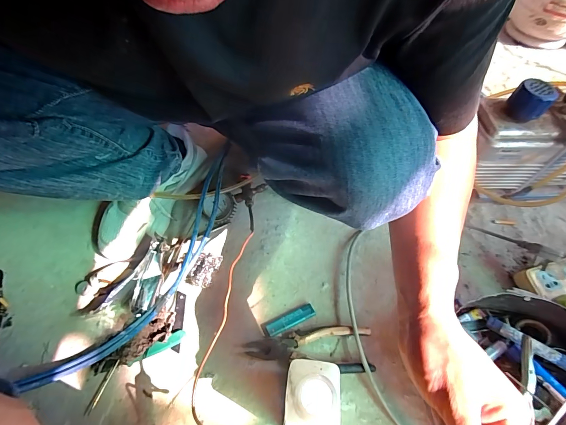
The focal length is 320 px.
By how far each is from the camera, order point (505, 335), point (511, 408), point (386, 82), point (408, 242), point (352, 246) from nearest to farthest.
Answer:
point (511, 408) → point (386, 82) → point (408, 242) → point (505, 335) → point (352, 246)

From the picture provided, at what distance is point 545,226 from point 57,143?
2.677ft

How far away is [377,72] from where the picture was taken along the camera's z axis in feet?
0.954

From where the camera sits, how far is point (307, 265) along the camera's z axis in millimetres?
579

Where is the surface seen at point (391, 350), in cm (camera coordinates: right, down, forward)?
(17.0, 21.6, 50.1)

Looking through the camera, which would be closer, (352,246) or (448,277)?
(448,277)

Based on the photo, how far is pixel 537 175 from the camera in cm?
58.7

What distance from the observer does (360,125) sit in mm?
264

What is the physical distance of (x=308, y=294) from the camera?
551 millimetres

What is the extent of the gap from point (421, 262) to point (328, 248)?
30.2 cm

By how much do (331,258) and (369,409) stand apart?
9.45 inches

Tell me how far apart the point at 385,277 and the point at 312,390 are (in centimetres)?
27.4

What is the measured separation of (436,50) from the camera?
0.849 feet

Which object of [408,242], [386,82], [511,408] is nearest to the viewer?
[511,408]

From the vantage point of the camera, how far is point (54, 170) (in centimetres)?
39.3

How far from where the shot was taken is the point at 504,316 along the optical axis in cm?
51.4

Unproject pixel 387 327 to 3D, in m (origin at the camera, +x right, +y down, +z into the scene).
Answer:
(0.170, 0.188, 0.521)

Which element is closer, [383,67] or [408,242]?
[383,67]

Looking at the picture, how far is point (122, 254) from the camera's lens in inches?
22.02

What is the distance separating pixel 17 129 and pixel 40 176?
11.3 centimetres

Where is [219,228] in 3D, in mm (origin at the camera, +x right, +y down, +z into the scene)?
(-125, 32, 626)

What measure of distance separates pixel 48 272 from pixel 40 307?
64 mm

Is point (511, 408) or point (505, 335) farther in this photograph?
point (505, 335)
